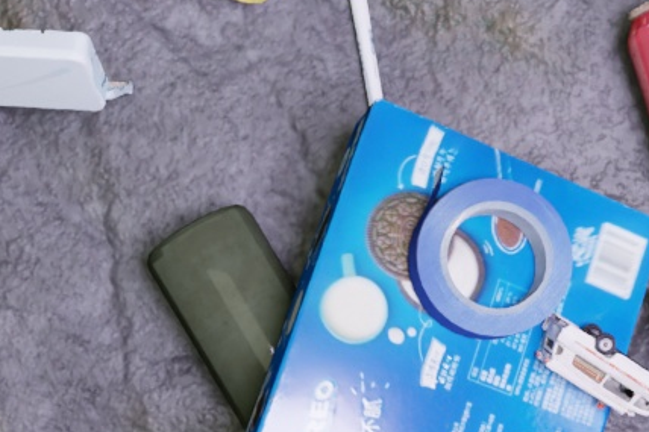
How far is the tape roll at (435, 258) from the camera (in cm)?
79.0
